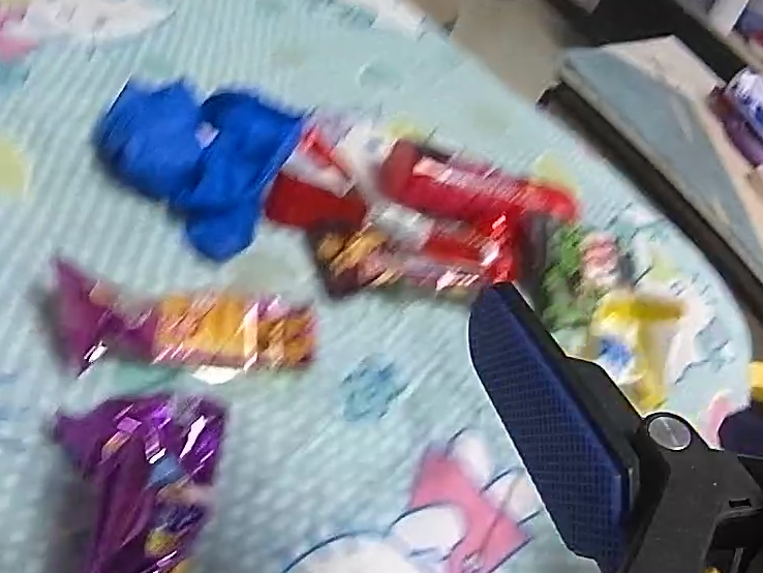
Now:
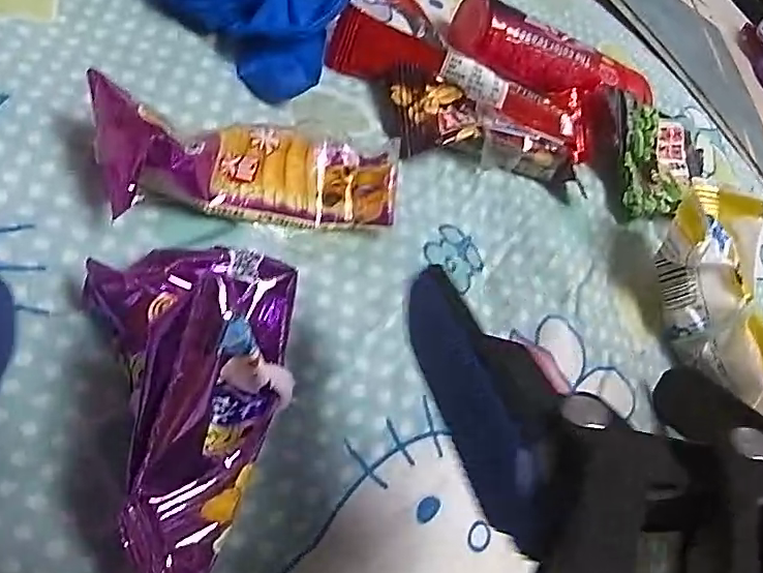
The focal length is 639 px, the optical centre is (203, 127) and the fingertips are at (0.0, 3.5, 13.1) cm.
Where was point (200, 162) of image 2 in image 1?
[145, 328]
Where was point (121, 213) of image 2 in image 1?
[86, 367]
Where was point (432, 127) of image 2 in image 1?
[354, 275]
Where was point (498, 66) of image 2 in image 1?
[422, 208]
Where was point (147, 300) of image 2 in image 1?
[104, 439]
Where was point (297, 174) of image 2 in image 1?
[231, 327]
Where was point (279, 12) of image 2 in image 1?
[217, 183]
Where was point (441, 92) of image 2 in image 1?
[365, 241]
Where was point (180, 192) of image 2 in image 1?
[131, 351]
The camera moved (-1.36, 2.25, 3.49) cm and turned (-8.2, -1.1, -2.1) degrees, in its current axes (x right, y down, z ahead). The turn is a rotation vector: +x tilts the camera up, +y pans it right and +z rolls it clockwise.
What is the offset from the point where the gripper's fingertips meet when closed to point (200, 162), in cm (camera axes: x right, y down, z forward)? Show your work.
In image 1: (145, 328)
Lens distortion: too large to triangulate
Depth ≈ 14.2 cm
Right of the camera = (x - centre x) * depth / focal length = (200 - 203) * 14.2 / 639 = -0.1 cm
Down from the camera = (y - centre y) * depth / focal length = (162 - 127) * 14.2 / 639 = 0.8 cm
From the fingertips = (right, down, depth) - fingertips = (-0.1, 0.8, 14.2) - (0.0, 3.5, 13.1) = (-0.1, -2.7, 1.1) cm
If I closed now, would that point be between the fingertips? no
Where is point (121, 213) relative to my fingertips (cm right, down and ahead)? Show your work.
In image 1: (86, 367)
Lens distortion: too large to triangulate
Depth ≈ 13.8 cm
Right of the camera = (x - centre x) * depth / focal length = (121 - 203) * 13.8 / 639 = -1.8 cm
Down from the camera = (y - centre y) * depth / focal length = (213 - 127) * 13.8 / 639 = 1.9 cm
From the fingertips = (right, down, depth) - fingertips = (-1.8, 1.9, 13.8) - (0.0, 3.5, 13.1) = (-1.8, -1.6, 0.7) cm
If I closed now, would that point be between the fingertips? maybe
